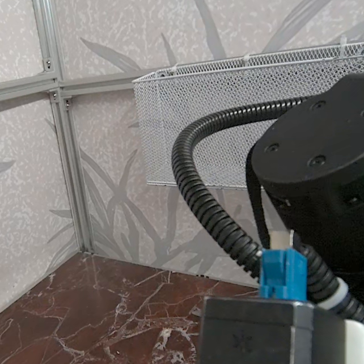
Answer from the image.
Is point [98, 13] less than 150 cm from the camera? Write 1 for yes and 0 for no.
1
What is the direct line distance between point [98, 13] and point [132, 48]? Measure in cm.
About 10.0 cm.
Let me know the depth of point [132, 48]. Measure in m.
About 0.778 m.
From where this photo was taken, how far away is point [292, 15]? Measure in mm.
About 661 mm.
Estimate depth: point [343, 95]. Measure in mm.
About 195 mm.
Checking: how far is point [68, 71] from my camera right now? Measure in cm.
About 84.7 cm.
